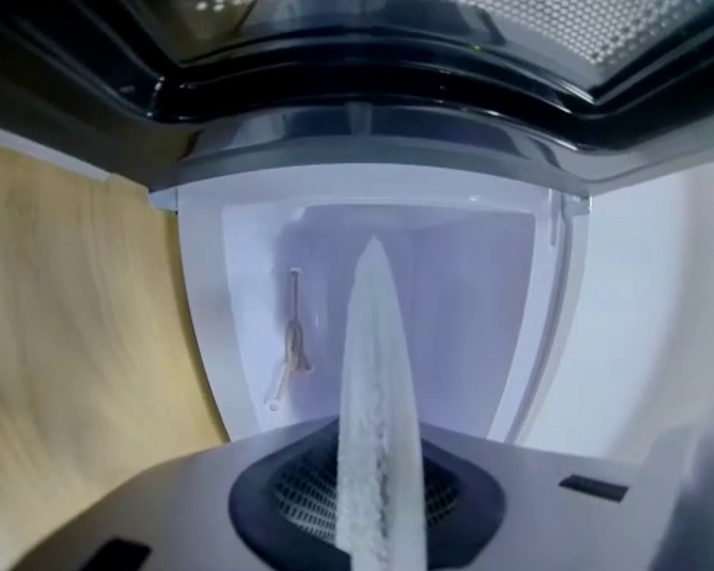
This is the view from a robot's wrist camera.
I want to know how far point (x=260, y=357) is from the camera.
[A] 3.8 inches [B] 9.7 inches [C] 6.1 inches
C
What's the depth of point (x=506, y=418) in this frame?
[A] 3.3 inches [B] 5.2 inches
B
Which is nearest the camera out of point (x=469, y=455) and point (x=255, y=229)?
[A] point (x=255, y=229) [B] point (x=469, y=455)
B
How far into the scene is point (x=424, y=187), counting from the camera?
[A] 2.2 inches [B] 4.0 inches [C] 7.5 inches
B
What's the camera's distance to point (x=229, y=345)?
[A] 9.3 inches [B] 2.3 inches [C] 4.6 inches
C
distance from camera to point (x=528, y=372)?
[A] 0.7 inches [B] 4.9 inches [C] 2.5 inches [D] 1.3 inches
B
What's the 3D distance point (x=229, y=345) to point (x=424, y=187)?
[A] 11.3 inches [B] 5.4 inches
B
